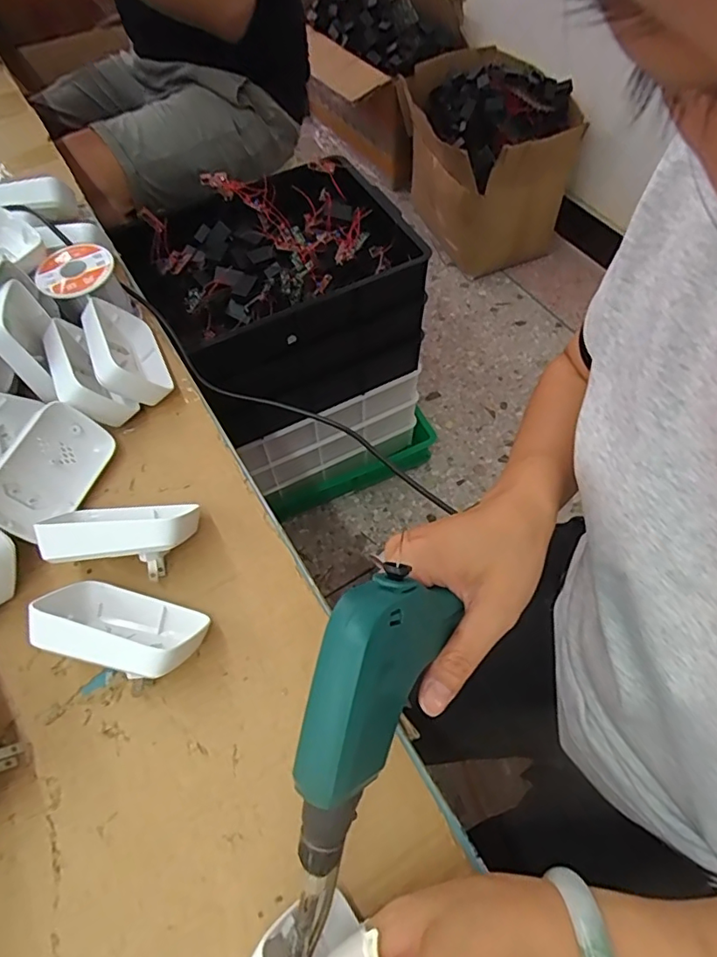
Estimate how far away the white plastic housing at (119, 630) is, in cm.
33.0
